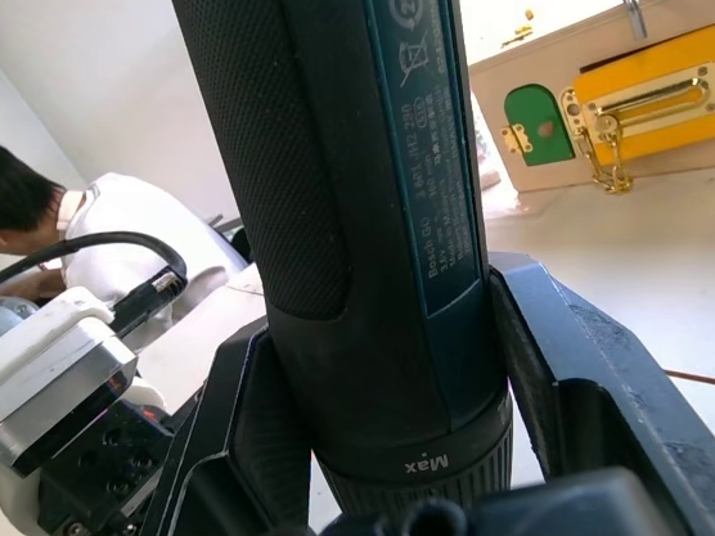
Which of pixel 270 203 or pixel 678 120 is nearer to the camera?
pixel 270 203

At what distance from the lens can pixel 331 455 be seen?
81 millimetres

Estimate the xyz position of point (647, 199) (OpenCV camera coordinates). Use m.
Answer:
(0.215, -0.050, 0.374)

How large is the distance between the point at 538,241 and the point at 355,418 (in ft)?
1.172

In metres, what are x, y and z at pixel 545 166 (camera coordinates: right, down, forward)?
(0.169, -0.091, 0.453)

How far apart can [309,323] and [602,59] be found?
0.386 meters

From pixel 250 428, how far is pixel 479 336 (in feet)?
0.113

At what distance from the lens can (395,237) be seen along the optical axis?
0.061 m

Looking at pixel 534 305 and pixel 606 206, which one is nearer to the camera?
pixel 534 305

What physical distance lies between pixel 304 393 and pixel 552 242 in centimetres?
35.0

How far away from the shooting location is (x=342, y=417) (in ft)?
0.246

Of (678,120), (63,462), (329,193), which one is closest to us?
(329,193)

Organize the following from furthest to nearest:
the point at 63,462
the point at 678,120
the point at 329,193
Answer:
1. the point at 678,120
2. the point at 63,462
3. the point at 329,193

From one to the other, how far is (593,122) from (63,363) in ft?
1.271

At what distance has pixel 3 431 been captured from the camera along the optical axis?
0.392 feet

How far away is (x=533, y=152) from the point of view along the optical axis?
17.81 inches

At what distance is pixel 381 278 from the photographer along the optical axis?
0.206 ft

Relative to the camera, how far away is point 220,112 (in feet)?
0.201

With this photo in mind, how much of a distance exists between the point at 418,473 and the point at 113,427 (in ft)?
0.449

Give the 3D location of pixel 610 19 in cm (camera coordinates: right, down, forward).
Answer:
(17.3, -17.0, 34.6)

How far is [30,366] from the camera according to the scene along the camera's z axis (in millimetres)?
124

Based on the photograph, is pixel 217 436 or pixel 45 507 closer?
pixel 217 436

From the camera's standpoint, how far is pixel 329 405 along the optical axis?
2.95 inches
